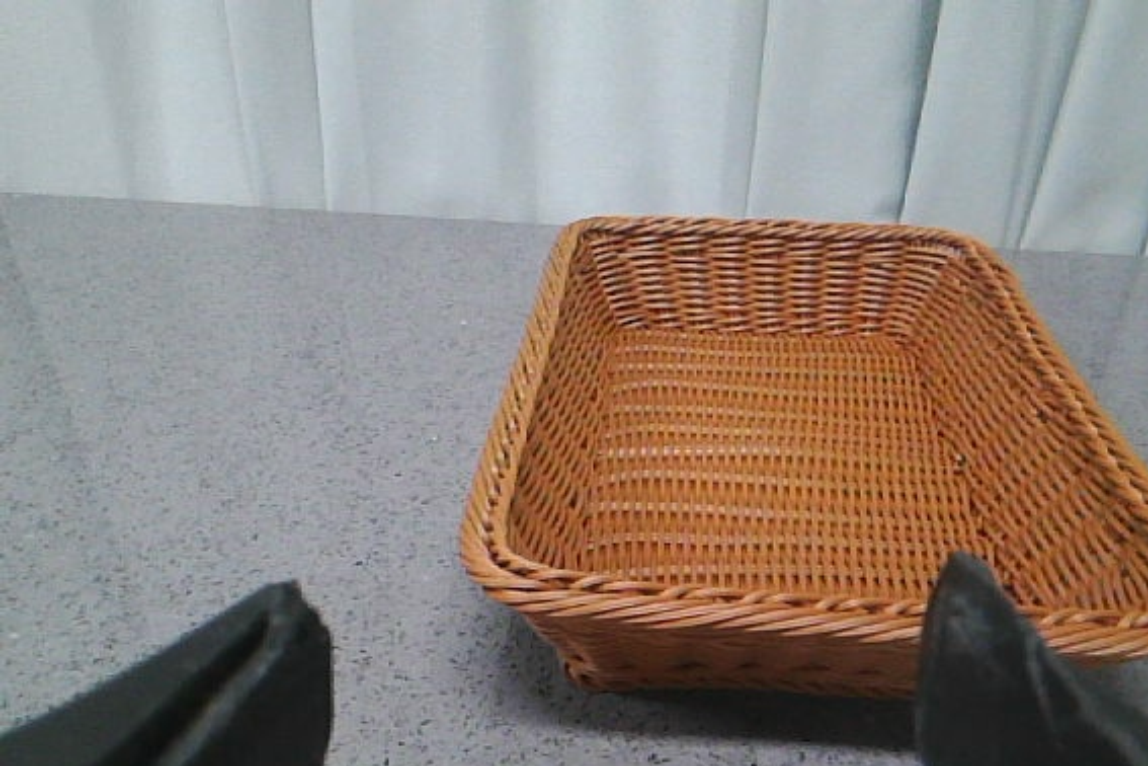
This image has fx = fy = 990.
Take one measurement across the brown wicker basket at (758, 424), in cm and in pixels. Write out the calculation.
Actual size ≈ 24.4 cm
Edges: (484, 451), (1140, 462)
Size in the image = √((1140 - 484)² + (462 - 451)²) = 656 px
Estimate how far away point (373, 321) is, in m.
0.605
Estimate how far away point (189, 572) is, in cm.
39.9
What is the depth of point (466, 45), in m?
0.688
